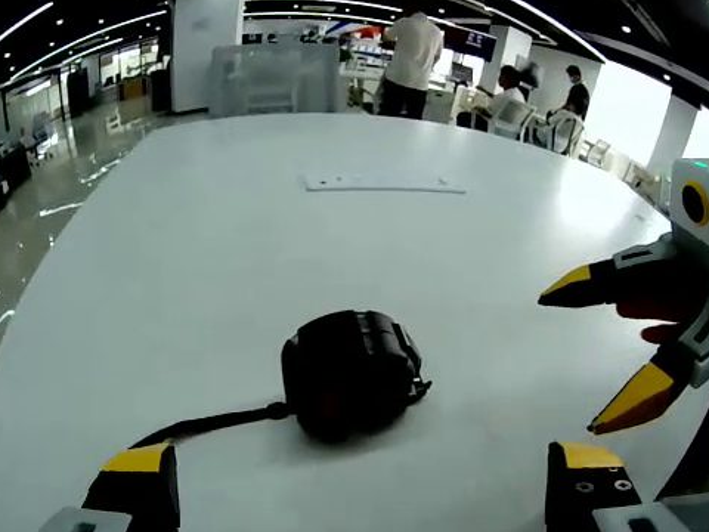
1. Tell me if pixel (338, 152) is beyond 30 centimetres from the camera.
yes
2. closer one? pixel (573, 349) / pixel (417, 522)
Looks like pixel (417, 522).
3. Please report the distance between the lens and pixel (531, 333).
That's 28.4 centimetres.
